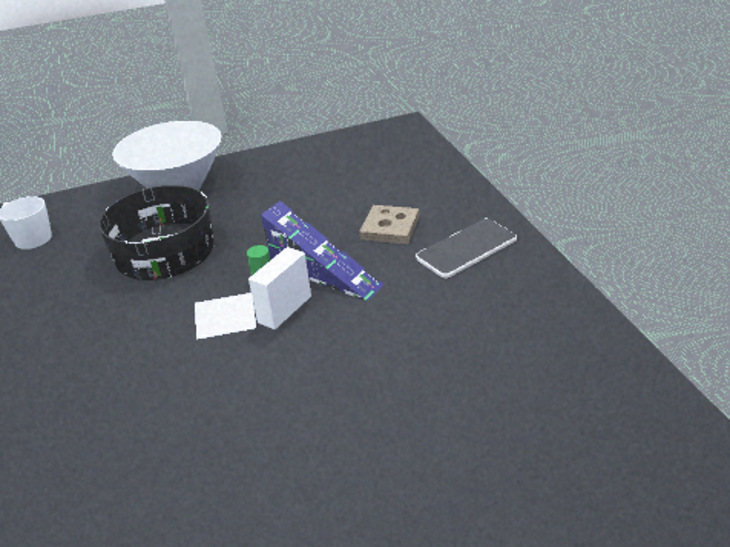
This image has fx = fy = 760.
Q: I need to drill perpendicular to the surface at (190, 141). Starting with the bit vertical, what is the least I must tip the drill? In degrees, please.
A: 60 deg
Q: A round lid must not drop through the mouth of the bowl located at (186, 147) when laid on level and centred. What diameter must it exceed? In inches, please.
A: 7.4 inches
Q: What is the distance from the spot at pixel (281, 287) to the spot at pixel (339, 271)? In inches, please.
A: 4.1 inches
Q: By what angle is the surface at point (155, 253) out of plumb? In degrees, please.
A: 4 deg
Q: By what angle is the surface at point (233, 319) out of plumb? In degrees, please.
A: 75 deg
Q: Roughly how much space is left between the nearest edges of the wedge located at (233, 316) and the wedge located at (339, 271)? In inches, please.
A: 3.2 inches
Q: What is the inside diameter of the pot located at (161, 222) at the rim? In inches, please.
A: 6.6 inches
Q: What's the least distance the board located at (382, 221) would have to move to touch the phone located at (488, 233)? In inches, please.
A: 1.4 inches
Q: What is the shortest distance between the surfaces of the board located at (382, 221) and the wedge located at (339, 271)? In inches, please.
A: 3.2 inches
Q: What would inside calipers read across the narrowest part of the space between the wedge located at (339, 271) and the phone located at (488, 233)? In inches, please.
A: 2.9 inches
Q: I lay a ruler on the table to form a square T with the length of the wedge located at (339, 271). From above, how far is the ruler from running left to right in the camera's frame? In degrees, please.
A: 51 deg
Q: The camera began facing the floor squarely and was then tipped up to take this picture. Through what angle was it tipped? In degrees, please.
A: 53 deg
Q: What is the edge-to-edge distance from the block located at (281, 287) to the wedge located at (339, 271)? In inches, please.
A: 1.2 inches
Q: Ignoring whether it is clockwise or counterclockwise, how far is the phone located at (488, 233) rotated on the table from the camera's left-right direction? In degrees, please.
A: 36 deg
